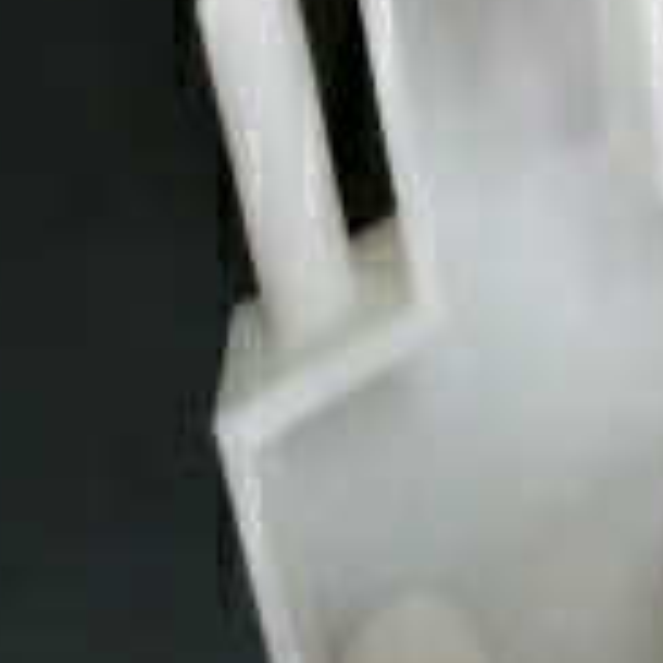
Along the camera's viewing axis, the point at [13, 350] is 15.3 centimeters out.
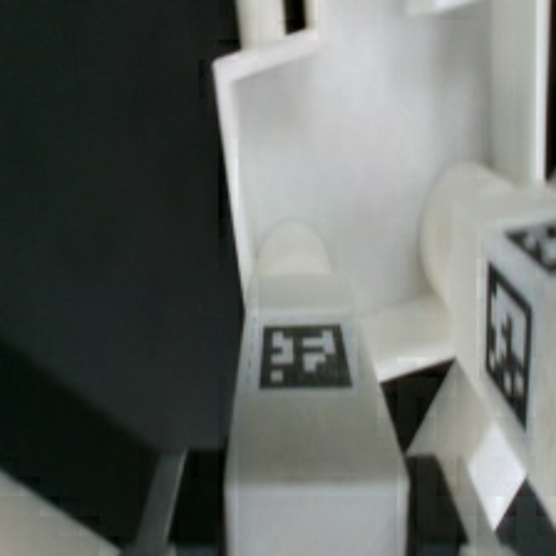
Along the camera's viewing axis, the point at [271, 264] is 14.4 centimeters out.
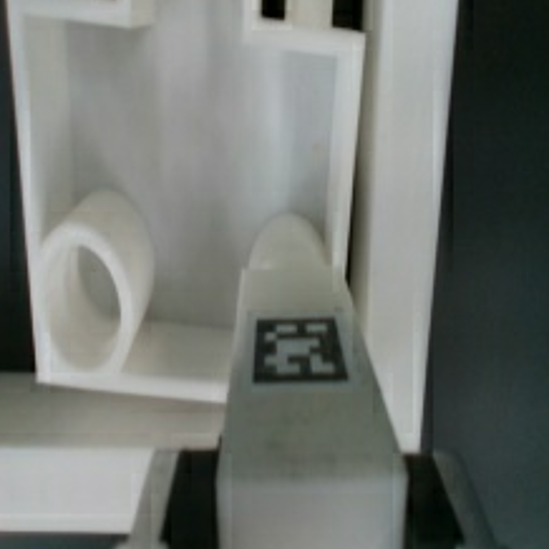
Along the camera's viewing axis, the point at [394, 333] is 13.3 centimeters out.
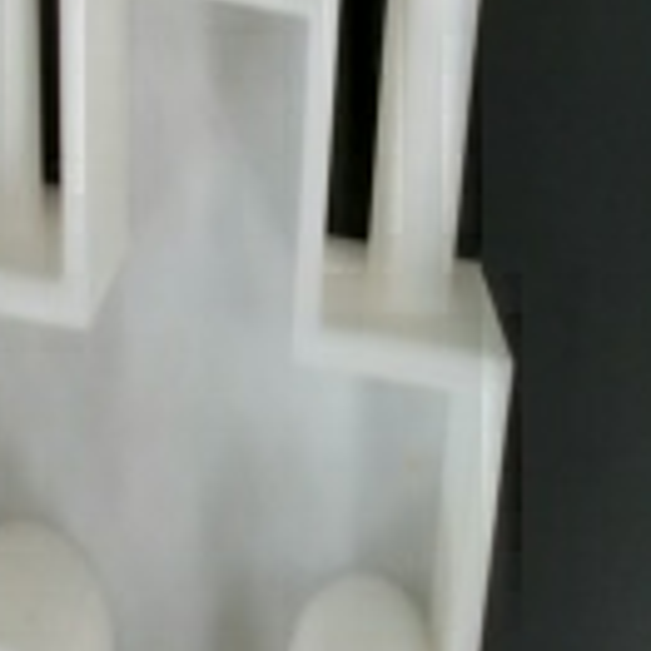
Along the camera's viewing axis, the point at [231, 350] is 15.0 centimeters out.
